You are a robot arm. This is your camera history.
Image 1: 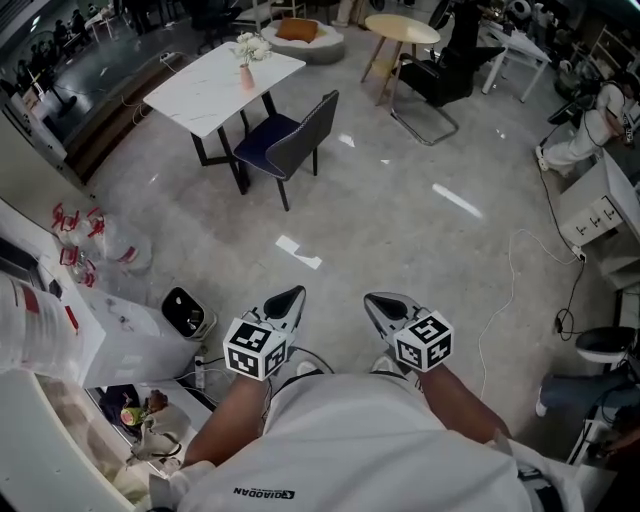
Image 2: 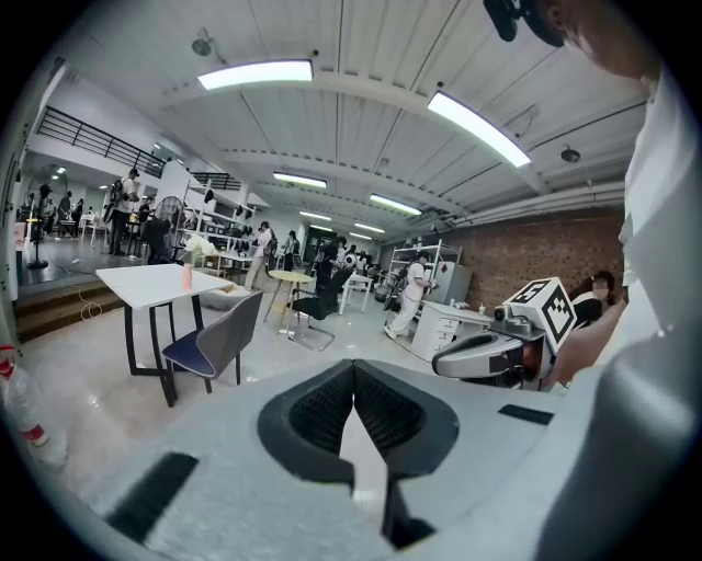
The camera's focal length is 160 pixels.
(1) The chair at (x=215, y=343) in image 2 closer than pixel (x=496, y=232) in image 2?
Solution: yep
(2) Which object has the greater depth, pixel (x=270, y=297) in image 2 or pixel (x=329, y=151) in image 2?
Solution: pixel (x=270, y=297) in image 2
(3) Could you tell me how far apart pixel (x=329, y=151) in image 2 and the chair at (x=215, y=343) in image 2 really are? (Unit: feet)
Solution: 10.6 feet
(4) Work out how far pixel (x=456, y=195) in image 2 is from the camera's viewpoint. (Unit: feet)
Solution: 9.5 feet
